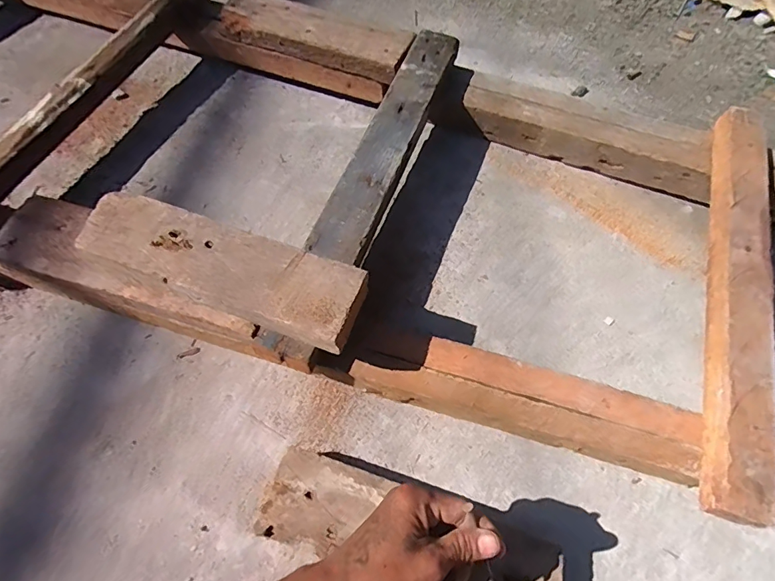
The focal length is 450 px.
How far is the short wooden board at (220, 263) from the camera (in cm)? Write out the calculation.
Endpoints: (86, 220), (357, 314)
True size ~ 28.4 cm
Size in pixels = sqrt((357 - 86)**2 + (314 - 220)**2) = 287 px
Depth = focal length * true size / size in pixels = 450 * 28.4 / 287 = 44.5 cm
